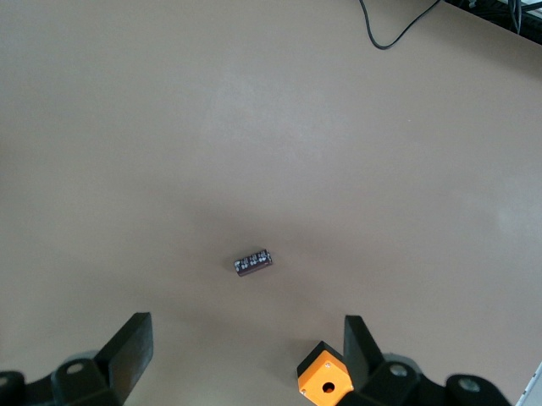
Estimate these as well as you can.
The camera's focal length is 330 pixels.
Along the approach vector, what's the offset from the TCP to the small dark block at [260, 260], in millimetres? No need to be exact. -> Approx. 401 millimetres.
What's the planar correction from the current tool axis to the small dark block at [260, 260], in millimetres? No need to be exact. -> 8 millimetres to the left, 84 millimetres down.
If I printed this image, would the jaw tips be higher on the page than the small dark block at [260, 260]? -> No.
